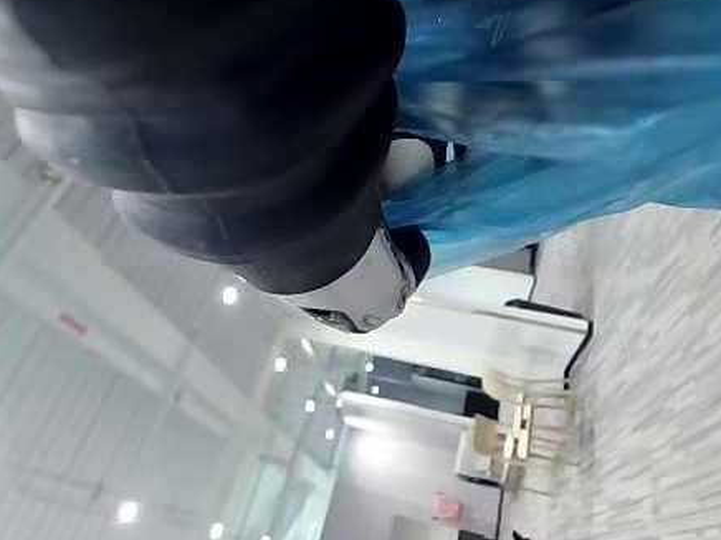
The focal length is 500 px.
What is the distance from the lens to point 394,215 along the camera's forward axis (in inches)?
6.94

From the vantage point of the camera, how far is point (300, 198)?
8.8 centimetres

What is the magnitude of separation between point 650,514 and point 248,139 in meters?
2.604

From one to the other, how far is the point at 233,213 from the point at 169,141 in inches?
0.59

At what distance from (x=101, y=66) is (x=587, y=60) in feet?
0.396

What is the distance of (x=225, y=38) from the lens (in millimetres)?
88

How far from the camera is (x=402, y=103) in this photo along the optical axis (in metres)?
0.145

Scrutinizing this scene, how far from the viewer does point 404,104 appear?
0.476ft

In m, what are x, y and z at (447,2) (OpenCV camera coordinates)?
(0.023, -0.072, 0.130)

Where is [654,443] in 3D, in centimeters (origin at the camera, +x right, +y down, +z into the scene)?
(133.1, 78.8, 217.3)

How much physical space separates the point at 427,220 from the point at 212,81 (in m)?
0.102

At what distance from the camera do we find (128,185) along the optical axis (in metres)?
0.088

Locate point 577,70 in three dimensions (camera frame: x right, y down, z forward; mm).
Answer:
(62, -57, 136)

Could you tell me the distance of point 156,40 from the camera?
0.287 ft

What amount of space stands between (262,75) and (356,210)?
3.2cm

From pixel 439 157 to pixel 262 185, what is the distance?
92 mm

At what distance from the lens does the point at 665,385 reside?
213.5 centimetres

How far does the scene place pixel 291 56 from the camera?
0.309ft
